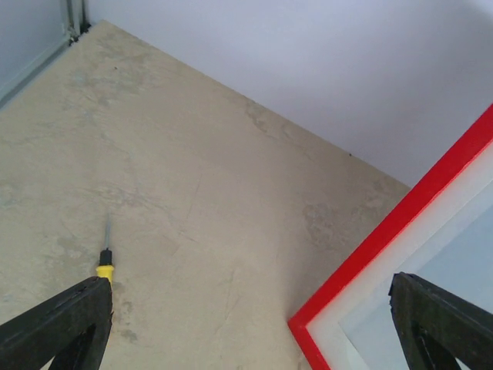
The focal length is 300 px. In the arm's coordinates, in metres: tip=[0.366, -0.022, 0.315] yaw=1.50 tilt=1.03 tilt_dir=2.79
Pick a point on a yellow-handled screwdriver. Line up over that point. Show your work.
Yellow-handled screwdriver: pixel (105, 270)
Going straight down, the gripper lands at: (143, 341)
Gap right in the image ≈ -0.055 m
Gap up in the image ≈ 0.070 m
Image right, in the arm's axes = (cos(yaw), sin(yaw)) = (cos(1.50), sin(1.50)) = (0.071, 0.997)
Image up, in the arm's axes = (-sin(yaw), cos(yaw)) = (-0.997, 0.071)
Move = gap right * image right + gap up * image up = -0.055 * (0.071, 0.997) + 0.070 * (-0.997, 0.071) = (-0.074, -0.050) m
New position = tip + move = (0.366, -0.022) + (-0.074, -0.050) = (0.292, -0.072) m
Distance to move = sqrt((-0.074)^2 + (-0.050)^2) = 0.089 m
Lined up before the move (within 0.02 m)? 0.089 >= 0.02, so no
